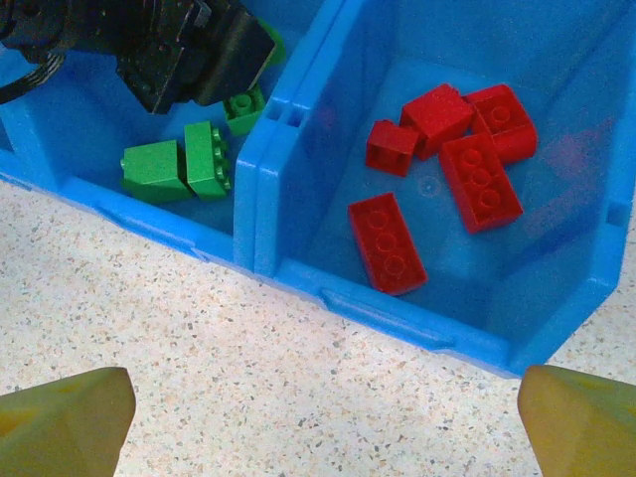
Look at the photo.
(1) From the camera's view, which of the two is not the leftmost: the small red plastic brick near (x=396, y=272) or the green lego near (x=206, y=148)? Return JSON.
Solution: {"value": "the small red plastic brick"}
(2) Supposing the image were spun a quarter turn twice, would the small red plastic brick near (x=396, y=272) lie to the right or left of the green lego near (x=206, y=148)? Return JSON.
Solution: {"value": "left"}
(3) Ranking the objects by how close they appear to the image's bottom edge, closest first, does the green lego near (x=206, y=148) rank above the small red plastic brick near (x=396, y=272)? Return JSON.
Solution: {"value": "no"}
